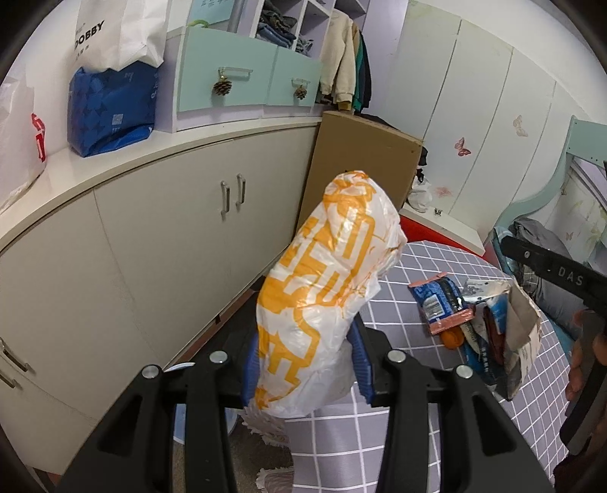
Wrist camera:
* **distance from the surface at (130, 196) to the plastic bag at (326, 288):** 44 cm
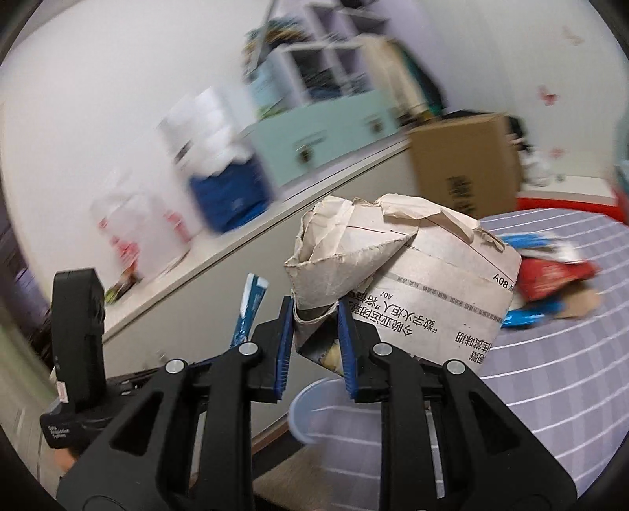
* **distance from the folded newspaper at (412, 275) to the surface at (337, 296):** 4 cm
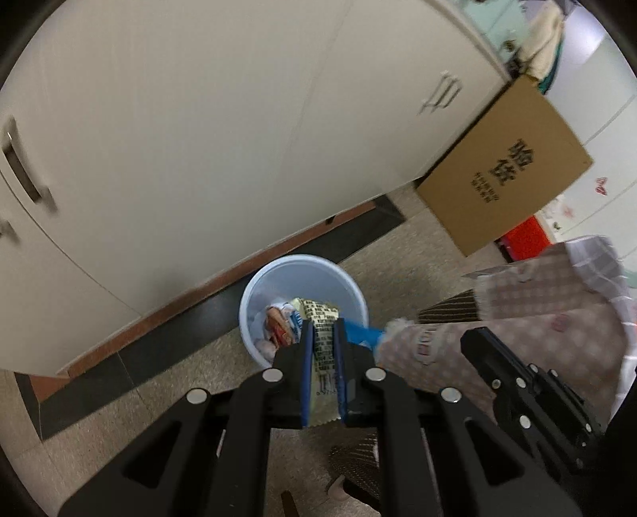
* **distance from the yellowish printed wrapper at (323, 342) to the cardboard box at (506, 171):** 106 cm
